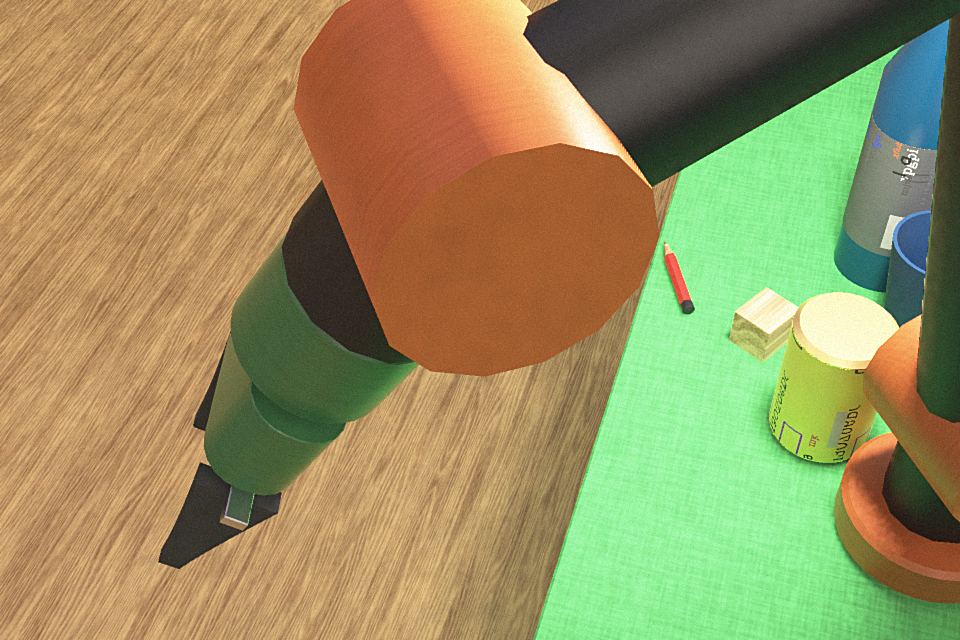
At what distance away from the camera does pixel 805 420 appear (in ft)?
3.036

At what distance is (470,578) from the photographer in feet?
5.661

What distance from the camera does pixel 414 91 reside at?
40.9 cm

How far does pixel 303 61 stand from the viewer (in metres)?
0.457

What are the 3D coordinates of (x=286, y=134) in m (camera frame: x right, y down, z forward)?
(-0.358, -0.343, 2.397)

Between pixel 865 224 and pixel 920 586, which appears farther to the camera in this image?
pixel 865 224

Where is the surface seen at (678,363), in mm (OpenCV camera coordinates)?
(157, 34, 1022)

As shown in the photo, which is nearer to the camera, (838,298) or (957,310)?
(957,310)

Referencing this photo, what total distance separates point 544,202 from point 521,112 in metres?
0.028

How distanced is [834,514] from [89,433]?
4.199 feet

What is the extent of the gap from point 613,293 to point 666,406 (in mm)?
565

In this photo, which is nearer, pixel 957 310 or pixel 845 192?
pixel 957 310

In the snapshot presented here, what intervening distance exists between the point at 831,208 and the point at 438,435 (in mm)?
874

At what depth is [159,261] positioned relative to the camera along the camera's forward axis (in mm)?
2154

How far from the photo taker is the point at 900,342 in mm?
822

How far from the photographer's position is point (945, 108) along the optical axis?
24.80 inches

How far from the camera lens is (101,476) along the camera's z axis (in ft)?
6.039

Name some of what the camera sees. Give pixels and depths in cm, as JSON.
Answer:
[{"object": "pencil", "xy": [678, 281], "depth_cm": 107.3}, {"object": "can", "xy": [828, 377], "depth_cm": 88.7}]
